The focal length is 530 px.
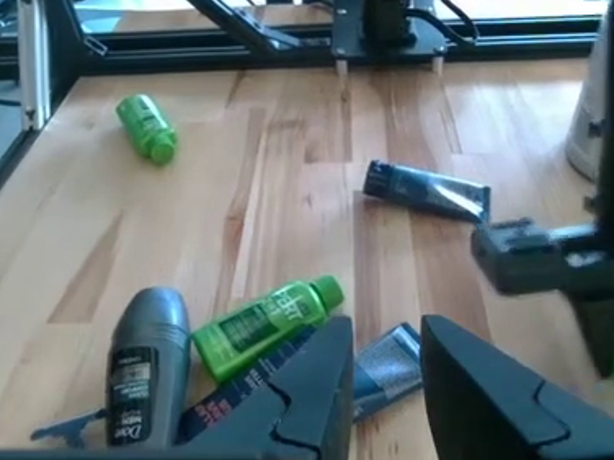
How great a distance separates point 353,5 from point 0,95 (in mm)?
420

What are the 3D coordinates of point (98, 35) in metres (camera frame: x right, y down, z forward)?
(-0.247, -0.232, 0.649)

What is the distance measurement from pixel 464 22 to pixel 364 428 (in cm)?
48.7

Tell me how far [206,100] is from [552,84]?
36.6 centimetres

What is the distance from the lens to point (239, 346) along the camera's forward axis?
0.318 meters

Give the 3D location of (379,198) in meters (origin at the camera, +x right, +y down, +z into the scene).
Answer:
(0.059, -0.026, 0.424)

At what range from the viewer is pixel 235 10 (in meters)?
0.574

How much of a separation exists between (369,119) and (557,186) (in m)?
0.189

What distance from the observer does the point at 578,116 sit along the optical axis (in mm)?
427

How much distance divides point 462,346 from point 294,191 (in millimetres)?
370

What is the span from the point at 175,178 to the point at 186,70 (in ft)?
0.645

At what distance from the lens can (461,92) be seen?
0.542 m

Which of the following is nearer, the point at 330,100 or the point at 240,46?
the point at 330,100

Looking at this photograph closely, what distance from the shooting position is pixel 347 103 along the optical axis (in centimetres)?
54.3

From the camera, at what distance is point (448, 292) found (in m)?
0.359

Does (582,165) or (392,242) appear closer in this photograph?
(392,242)

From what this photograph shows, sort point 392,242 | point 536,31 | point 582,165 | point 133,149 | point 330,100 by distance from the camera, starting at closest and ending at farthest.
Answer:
point 392,242
point 582,165
point 133,149
point 330,100
point 536,31

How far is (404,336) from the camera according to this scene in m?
0.329

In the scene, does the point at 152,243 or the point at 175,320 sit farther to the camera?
the point at 152,243

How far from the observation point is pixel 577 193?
1.374 ft

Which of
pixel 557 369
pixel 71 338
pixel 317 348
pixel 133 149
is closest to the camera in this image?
pixel 317 348

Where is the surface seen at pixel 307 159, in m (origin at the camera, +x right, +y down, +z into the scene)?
(0.002, -0.064, 0.483)

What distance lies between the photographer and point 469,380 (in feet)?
0.240
